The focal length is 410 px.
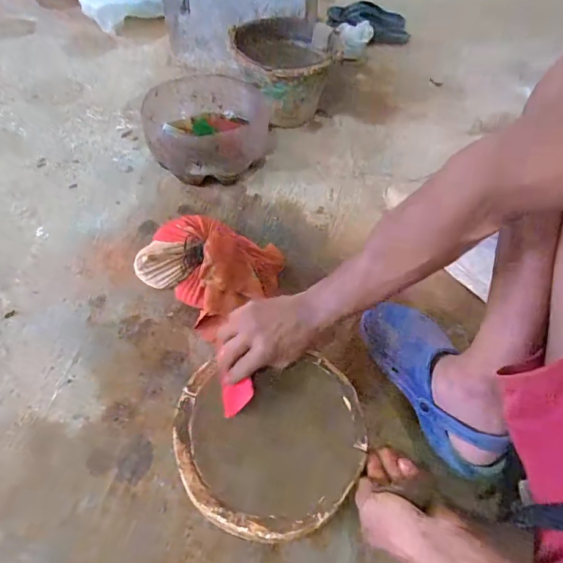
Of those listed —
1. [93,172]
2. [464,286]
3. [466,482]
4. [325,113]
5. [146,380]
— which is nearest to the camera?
[466,482]

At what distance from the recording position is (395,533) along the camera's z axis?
0.379m

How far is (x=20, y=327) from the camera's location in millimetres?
631

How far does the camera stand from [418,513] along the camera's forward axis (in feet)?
1.278

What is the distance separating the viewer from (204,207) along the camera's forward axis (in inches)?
32.33

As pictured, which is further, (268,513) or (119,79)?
(119,79)

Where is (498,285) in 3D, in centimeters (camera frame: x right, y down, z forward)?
(25.3, 0.5, 48.3)

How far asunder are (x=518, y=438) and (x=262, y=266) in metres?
0.415

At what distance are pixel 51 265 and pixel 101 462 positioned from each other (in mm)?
355

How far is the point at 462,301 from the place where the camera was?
0.689 metres

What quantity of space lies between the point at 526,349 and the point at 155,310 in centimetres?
52.1

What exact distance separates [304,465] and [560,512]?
0.257m

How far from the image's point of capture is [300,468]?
0.497m

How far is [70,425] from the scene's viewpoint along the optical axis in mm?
544

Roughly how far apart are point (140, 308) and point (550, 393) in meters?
0.563

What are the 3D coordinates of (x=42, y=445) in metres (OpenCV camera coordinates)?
(-0.305, 0.209, 0.528)

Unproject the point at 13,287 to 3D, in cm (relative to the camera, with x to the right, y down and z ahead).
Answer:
(-43.2, 0.9, 66.6)

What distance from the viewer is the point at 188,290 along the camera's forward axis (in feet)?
2.142

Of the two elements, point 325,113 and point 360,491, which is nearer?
point 360,491

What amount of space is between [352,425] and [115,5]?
1.357m

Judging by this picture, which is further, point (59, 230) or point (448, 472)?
point (59, 230)

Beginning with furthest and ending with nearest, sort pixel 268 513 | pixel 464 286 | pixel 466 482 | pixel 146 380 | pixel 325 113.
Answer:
1. pixel 325 113
2. pixel 464 286
3. pixel 146 380
4. pixel 466 482
5. pixel 268 513

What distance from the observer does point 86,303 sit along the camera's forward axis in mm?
665
